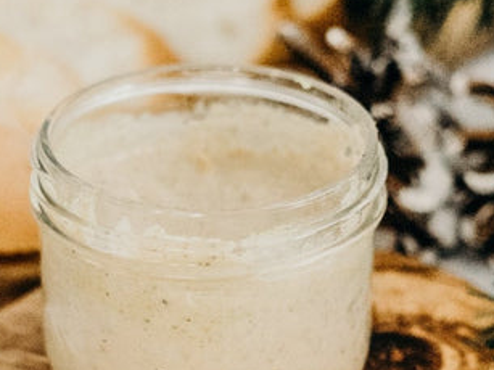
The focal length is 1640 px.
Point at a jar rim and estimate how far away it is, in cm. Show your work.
Position in the image: (222, 84)
Endpoints: (42, 123), (383, 152)
Size in pixels = √((383 − 42)² + (152 − 123)²) = 342 px
Physical size ≈ 8.5 cm
Distance = focal length × physical size / size in pixels = 1640 × 8.5 / 342 = 40.8 cm
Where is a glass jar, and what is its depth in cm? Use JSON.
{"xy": [208, 250], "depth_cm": 36.0}
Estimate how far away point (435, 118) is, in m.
0.466
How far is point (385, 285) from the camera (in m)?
0.442
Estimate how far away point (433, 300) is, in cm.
43.5
